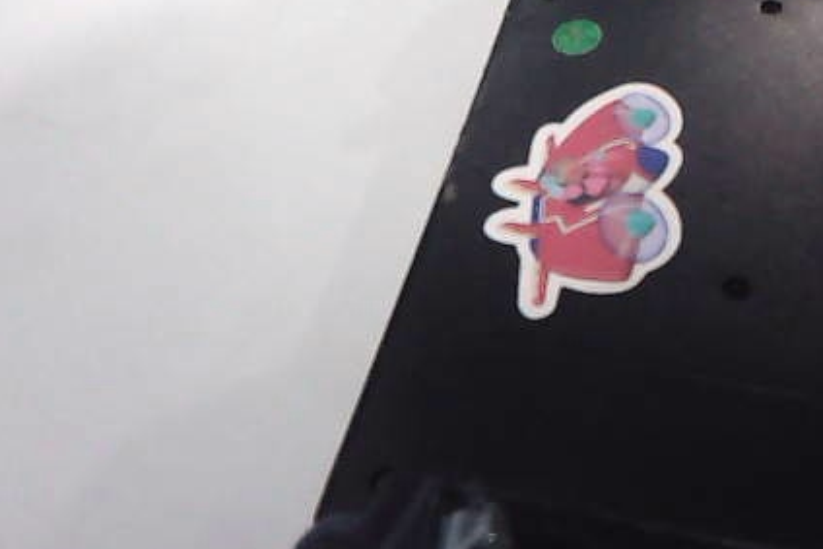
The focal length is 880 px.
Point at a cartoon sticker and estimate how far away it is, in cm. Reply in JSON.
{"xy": [591, 224], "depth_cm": 14.9}
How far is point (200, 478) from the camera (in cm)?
15.4
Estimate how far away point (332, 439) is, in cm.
15.8
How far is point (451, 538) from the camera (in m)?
0.090
